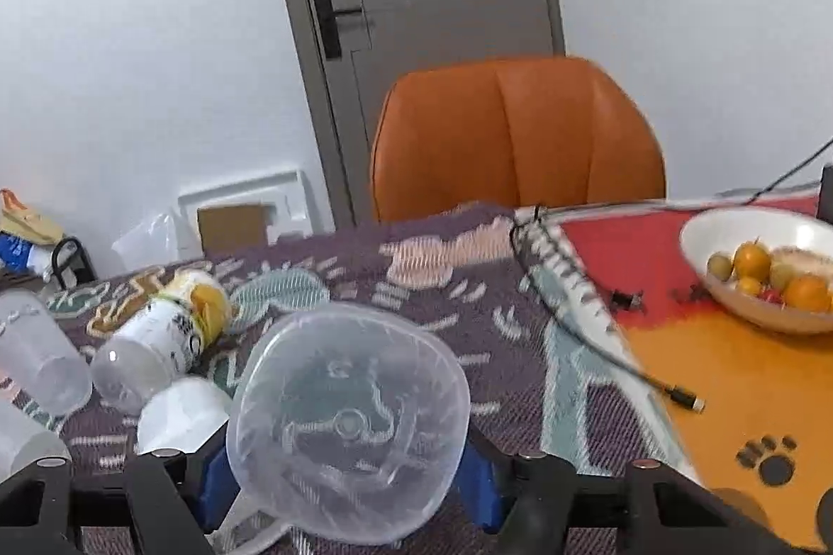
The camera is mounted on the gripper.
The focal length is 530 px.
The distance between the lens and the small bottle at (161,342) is 366 mm.
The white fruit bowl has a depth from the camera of 399 mm.
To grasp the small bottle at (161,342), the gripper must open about 58 mm.
